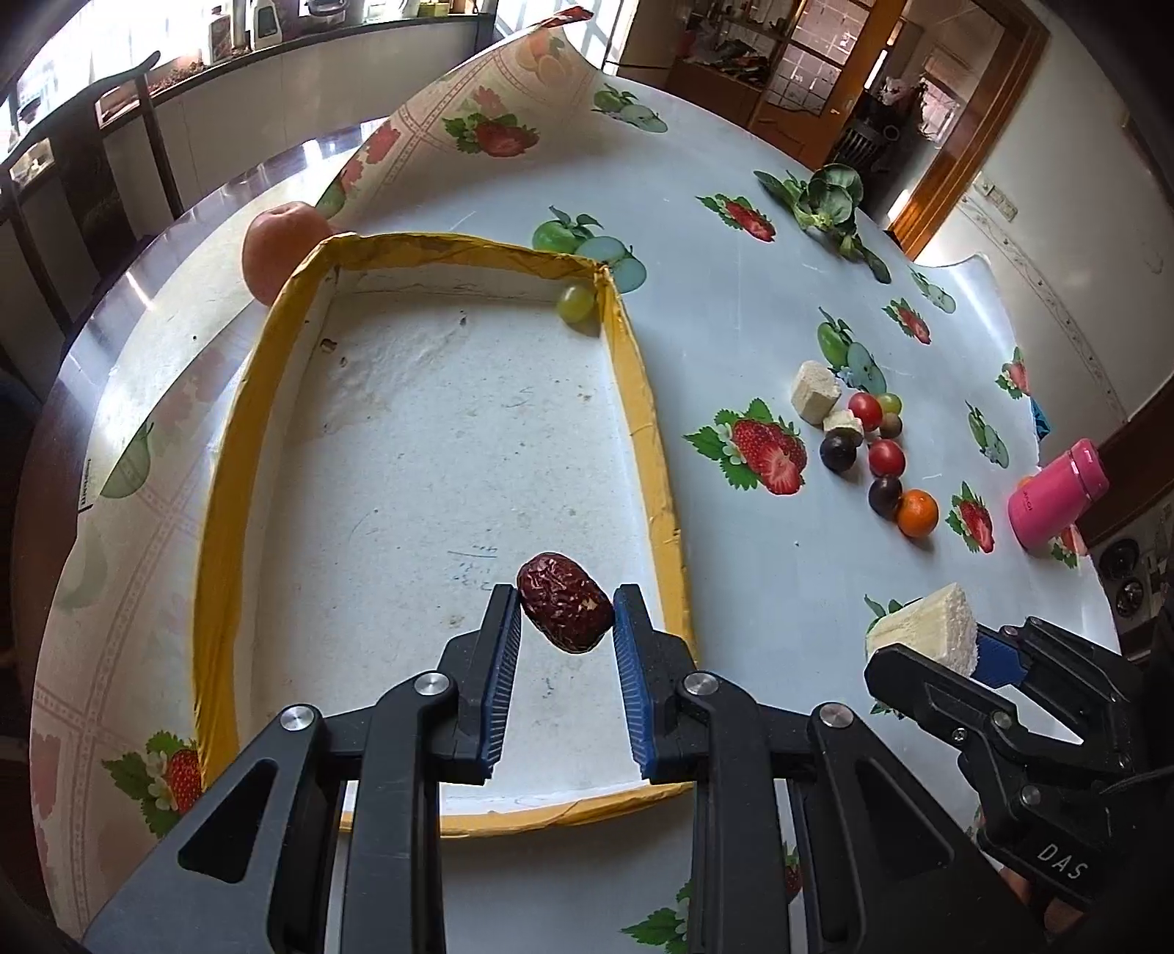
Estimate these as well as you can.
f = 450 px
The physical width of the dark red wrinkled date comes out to 2.0 centimetres.
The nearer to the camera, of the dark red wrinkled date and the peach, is the dark red wrinkled date.
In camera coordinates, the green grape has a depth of 26.8 centimetres.
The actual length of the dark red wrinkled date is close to 2.9 centimetres.
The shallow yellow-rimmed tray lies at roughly 14.5 centimetres from the camera.
